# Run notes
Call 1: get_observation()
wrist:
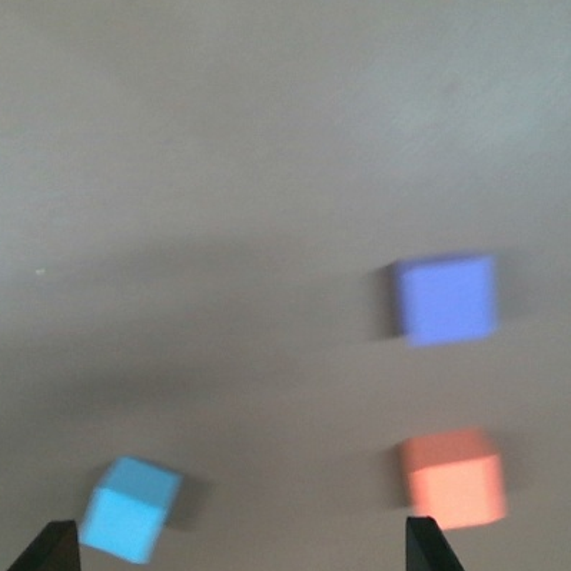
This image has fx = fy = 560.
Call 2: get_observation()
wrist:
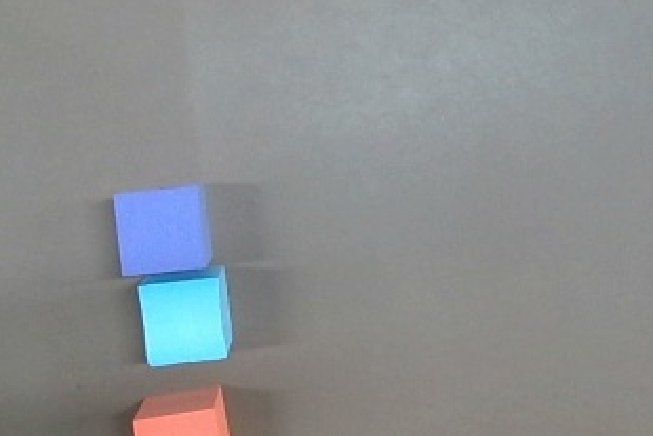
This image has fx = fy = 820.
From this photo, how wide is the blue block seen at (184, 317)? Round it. 7 centimetres
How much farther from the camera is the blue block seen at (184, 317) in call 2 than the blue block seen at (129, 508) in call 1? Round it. 10 centimetres
